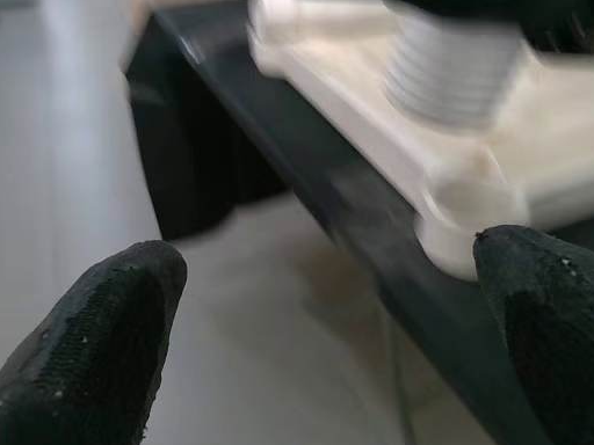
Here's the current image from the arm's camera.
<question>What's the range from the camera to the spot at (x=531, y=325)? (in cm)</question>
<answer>7.9 cm</answer>
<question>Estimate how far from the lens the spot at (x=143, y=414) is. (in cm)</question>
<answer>8.0 cm</answer>
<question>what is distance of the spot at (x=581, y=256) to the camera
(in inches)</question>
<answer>3.0 in</answer>
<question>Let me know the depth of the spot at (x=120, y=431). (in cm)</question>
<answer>7.2 cm</answer>
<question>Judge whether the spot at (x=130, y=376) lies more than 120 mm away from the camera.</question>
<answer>no</answer>
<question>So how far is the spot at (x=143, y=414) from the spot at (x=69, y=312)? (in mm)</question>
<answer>22 mm</answer>
